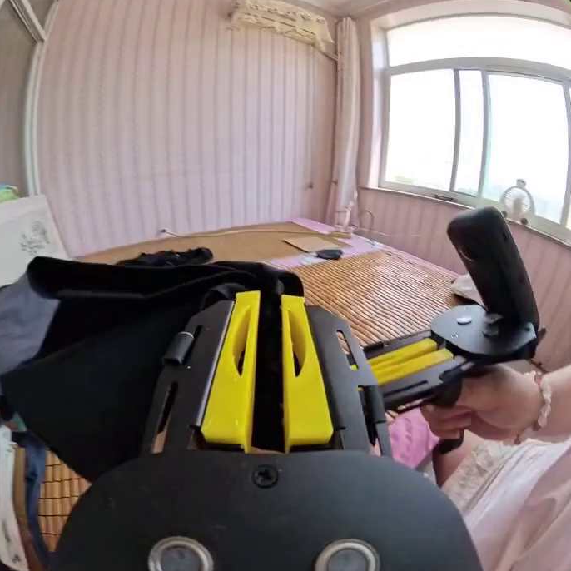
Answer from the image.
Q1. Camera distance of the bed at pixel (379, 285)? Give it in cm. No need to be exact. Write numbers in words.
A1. One hundred fifteen centimetres

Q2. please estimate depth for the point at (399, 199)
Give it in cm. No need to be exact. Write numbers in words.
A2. Two hundred nine centimetres

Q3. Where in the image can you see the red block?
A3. Red block not found

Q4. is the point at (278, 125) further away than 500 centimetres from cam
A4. No

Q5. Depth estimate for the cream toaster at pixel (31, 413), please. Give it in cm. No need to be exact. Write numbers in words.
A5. No cream toaster in view

